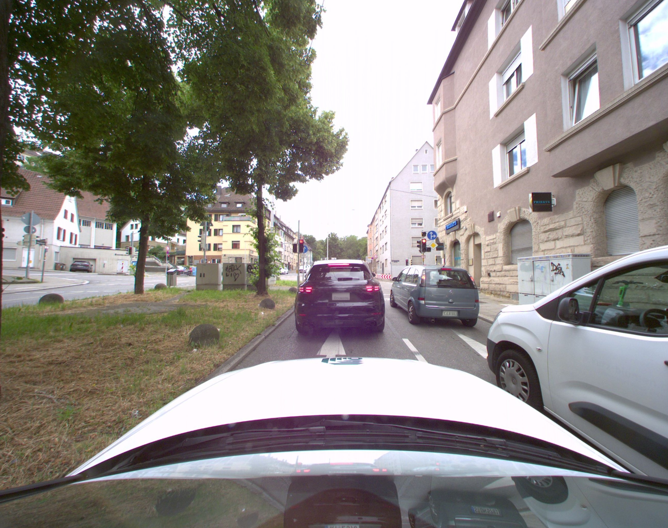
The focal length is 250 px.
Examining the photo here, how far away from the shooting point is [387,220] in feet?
131

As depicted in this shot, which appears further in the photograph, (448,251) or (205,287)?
(448,251)

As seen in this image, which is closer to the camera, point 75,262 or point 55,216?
point 55,216

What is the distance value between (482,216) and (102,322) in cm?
1423

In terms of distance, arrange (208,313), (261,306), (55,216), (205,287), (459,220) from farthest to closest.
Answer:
(55,216) → (459,220) → (205,287) → (261,306) → (208,313)

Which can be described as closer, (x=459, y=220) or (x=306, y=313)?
(x=306, y=313)

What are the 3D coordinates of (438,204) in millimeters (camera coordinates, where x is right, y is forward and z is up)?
(7199, 18041, 4110)

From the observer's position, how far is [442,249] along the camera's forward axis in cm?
1663

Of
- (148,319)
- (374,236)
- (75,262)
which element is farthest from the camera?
(374,236)

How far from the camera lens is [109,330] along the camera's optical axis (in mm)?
4505

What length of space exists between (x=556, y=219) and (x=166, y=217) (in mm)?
13020

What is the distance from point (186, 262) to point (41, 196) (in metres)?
21.4

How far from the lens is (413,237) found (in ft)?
119

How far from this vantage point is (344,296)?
497 centimetres

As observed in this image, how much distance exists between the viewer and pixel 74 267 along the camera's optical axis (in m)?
30.5

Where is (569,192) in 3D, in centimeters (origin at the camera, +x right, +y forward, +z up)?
(693, 752, 206)

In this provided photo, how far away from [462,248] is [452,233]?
1475mm

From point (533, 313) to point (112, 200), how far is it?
13.4 metres

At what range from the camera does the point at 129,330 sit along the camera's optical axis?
4.61m

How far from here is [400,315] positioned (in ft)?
24.0

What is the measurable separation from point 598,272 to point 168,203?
11012 mm

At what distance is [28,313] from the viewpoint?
592 cm

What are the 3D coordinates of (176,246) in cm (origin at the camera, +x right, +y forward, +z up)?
(-4280, 6607, 417)
